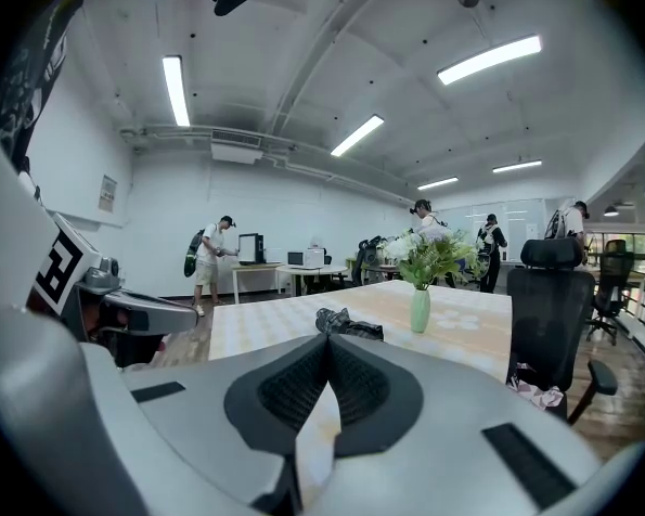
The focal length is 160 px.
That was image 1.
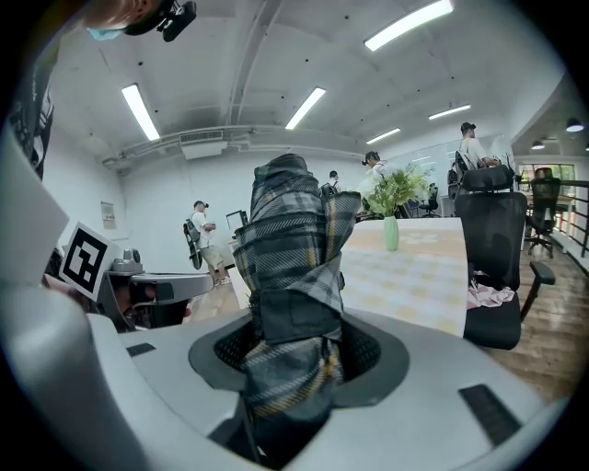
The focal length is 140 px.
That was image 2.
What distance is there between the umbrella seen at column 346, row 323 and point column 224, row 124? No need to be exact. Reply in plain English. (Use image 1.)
It comes to 414 cm.
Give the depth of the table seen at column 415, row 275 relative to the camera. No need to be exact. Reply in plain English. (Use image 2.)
About 30 cm.
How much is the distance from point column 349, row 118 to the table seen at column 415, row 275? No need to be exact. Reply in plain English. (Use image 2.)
The distance is about 570 cm.
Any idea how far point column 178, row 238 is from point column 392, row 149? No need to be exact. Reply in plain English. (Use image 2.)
799 cm
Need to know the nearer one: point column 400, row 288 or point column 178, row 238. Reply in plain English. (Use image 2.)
Point column 400, row 288 is in front.
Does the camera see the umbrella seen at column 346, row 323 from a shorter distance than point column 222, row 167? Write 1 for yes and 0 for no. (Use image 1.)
1
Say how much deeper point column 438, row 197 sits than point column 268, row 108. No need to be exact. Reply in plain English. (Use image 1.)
About 308 cm further away.
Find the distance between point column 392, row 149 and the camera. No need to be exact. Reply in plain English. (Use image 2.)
It's about 453 cm away.
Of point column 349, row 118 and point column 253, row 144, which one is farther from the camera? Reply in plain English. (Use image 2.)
I think point column 349, row 118.
